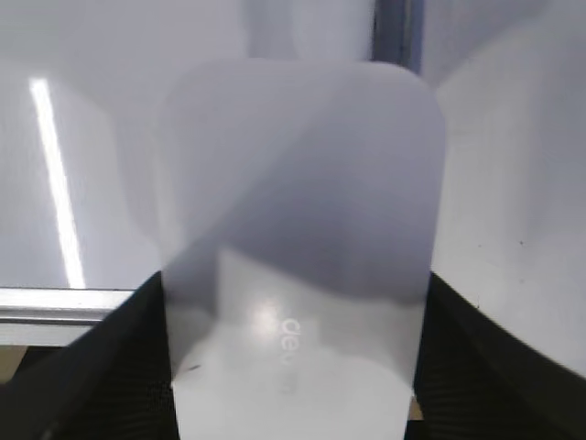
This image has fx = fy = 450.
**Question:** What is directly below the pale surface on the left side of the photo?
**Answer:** A shiny metallic strip

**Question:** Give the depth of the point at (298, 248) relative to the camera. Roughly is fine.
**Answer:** 10cm

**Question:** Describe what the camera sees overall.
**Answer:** A large, pale, rounded object fills the middle of the view, close to the camera and blurry. Behind it is a light grey, smooth surface with a bright streak on the left and a metallic strip along its lower edge. Dark shapes fill the bottom corners.

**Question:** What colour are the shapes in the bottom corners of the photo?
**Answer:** They are black.

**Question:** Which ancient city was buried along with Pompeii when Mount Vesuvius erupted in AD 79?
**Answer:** Herculaneum

